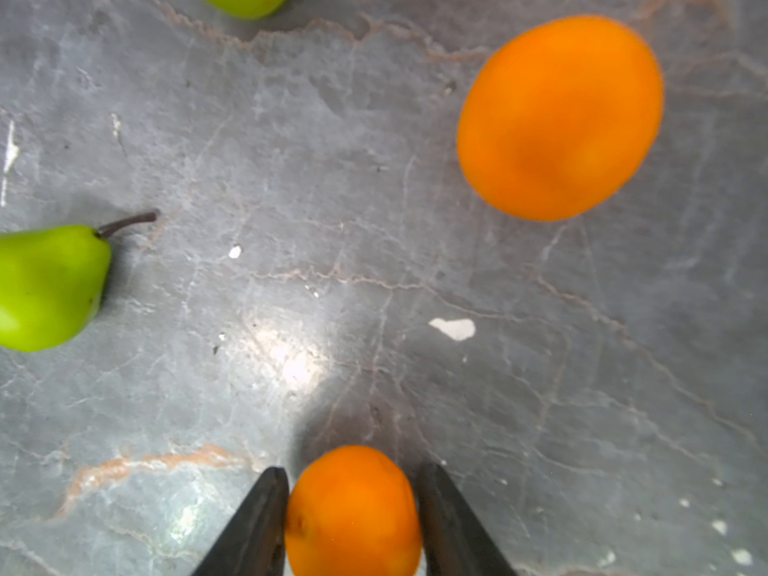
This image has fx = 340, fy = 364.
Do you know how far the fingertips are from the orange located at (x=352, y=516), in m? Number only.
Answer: 0.022
